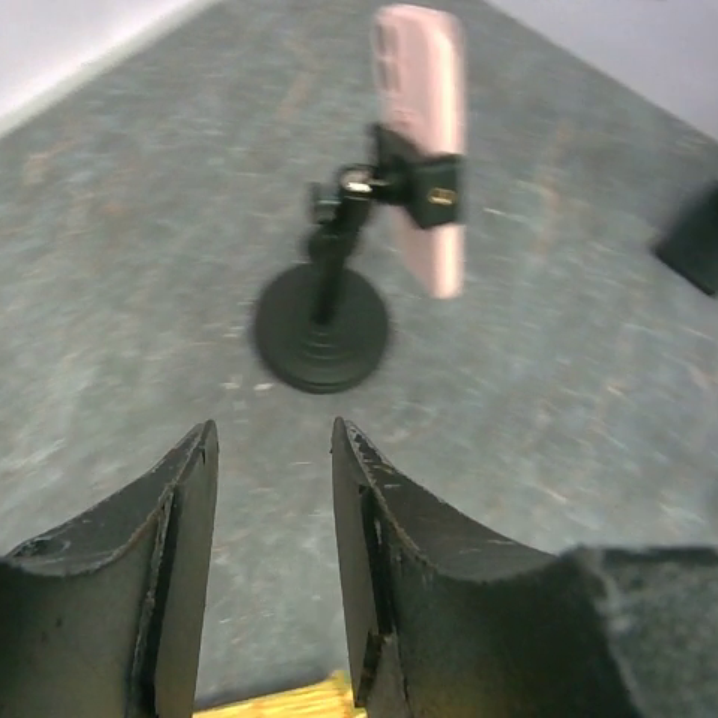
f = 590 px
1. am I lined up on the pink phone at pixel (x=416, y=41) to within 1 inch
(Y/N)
N
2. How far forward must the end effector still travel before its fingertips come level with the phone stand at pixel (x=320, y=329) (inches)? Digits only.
8.9
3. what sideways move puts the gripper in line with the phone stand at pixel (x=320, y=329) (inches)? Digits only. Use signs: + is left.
-1.3
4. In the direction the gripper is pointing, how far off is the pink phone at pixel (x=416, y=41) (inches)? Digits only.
8.3
